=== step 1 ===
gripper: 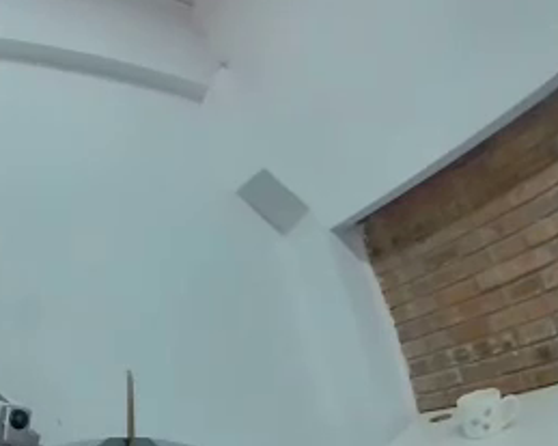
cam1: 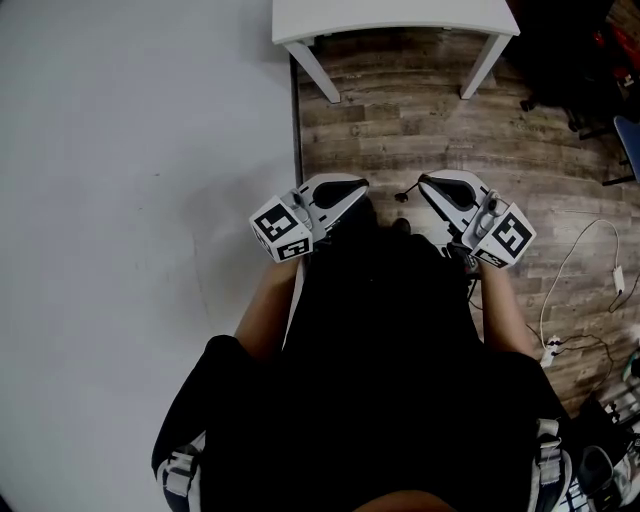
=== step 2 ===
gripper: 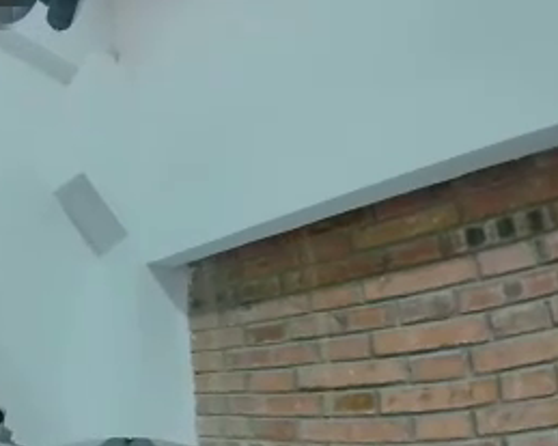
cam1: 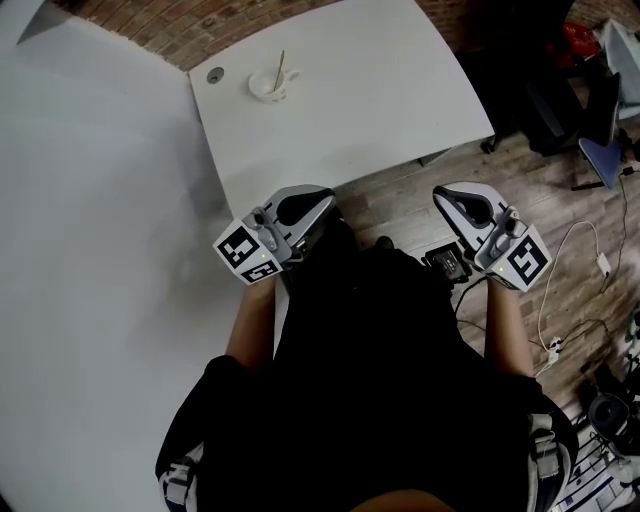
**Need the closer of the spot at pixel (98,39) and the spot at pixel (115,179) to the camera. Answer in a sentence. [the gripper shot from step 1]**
The closer one is the spot at pixel (115,179).

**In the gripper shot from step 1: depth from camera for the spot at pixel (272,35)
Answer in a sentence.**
Its depth is about 142.3 cm.

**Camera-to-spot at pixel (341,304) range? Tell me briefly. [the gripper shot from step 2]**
75.9 cm from the camera.

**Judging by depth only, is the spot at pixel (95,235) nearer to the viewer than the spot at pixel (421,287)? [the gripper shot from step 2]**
no

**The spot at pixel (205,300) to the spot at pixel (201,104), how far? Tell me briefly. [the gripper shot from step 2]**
Straight line: 55.7 cm.

